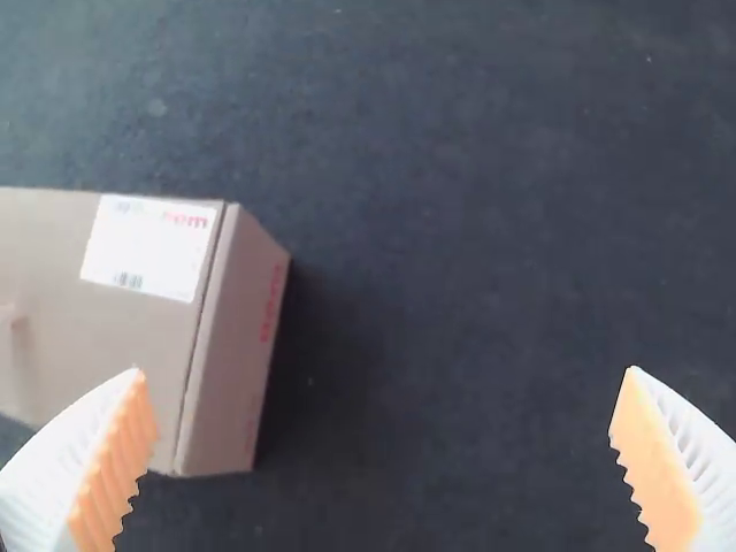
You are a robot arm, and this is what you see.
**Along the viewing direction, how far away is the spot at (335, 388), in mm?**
341 mm

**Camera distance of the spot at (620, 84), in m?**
0.361 m

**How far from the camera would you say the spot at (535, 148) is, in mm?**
358 mm

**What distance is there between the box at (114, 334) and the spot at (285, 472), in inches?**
4.9 in

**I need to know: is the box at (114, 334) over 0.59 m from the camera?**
No

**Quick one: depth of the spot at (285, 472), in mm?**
334 mm

